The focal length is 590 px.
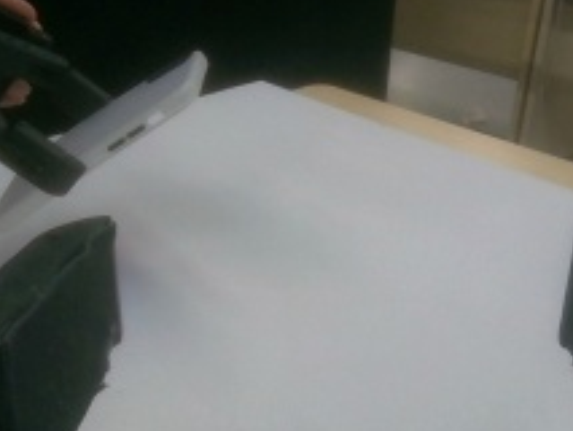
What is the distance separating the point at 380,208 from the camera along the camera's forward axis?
43.1cm

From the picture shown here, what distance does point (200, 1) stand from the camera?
143.4cm

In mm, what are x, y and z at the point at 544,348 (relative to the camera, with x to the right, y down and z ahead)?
(132, 68, 298)

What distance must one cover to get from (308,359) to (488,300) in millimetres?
114

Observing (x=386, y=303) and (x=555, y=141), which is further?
(x=555, y=141)

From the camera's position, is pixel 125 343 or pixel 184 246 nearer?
pixel 125 343

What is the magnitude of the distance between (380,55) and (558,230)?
123.0 centimetres

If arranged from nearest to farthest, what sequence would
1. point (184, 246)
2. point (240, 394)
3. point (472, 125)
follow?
1. point (240, 394)
2. point (184, 246)
3. point (472, 125)

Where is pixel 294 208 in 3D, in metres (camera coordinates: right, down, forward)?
(0.006, -0.005, 0.432)

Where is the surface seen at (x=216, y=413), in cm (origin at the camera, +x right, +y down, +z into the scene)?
(-3.2, 9.0, 26.7)

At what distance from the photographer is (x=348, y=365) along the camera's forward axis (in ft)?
0.959

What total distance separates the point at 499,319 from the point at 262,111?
1.171 feet

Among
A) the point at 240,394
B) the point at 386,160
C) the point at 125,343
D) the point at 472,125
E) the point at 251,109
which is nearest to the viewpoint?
the point at 240,394

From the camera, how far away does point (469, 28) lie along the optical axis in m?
1.836

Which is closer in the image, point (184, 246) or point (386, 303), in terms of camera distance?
point (386, 303)

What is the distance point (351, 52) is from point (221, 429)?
57.42 inches

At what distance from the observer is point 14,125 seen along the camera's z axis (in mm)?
292

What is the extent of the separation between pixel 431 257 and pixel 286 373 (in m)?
0.136

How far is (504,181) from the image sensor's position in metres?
0.463

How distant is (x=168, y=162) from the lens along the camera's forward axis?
0.501m

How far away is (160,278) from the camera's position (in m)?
0.360

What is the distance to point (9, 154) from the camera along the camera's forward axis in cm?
28.9

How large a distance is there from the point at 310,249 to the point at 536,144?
1697mm
